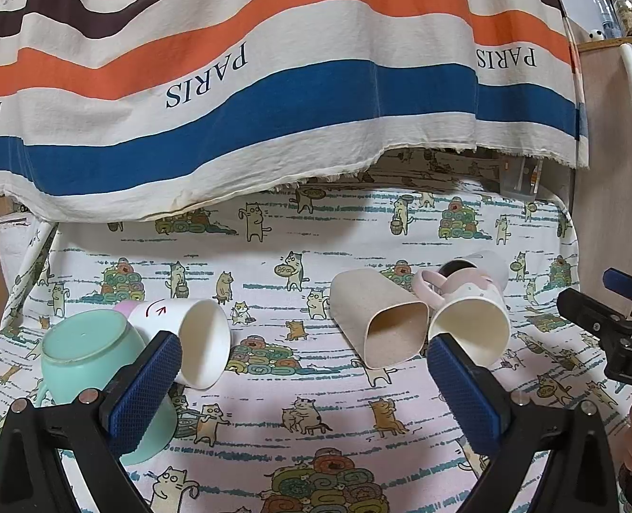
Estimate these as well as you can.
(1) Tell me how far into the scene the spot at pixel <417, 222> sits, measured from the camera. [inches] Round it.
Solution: around 16 inches
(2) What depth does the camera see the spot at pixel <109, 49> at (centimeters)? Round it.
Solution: around 25 centimeters
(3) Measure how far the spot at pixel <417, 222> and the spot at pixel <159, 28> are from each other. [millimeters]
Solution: around 442 millimeters
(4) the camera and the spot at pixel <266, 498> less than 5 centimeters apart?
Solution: no
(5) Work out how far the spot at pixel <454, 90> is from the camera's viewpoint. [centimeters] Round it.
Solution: around 29 centimeters
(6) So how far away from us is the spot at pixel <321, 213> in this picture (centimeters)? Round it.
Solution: around 37 centimeters
